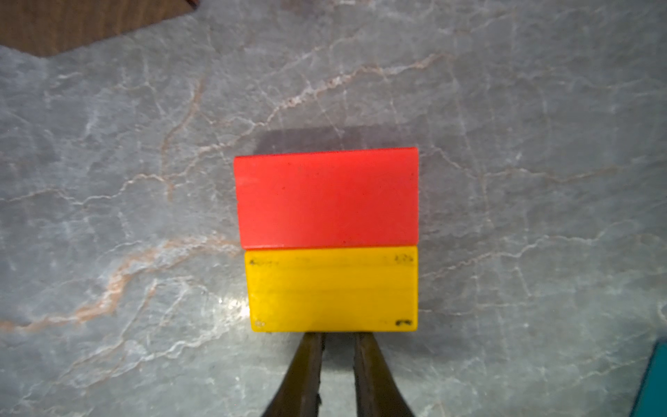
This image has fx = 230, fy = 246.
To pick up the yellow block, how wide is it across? 2.7cm
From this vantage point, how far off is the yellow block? Looks like 7.7cm.
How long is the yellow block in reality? Somewhere around 5.5cm.
